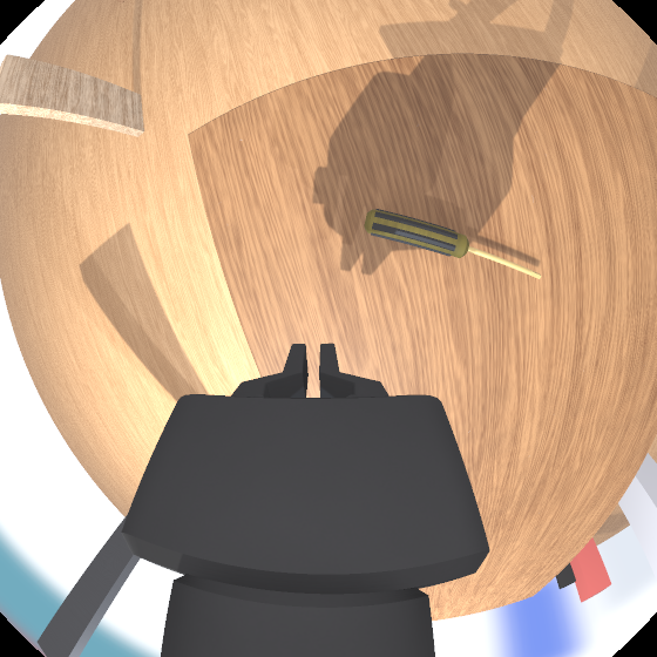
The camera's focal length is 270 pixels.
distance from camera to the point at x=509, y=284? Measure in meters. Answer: I'd say 0.166 meters.
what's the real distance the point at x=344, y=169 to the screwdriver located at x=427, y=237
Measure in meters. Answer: About 0.072 meters apart.
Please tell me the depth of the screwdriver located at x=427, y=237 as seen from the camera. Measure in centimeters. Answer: About 15.1 centimeters from the camera.
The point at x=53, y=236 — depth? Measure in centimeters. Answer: Maybe 118.3 centimeters.
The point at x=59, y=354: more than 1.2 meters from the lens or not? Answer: yes
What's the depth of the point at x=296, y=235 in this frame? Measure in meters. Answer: Roughly 0.180 meters.
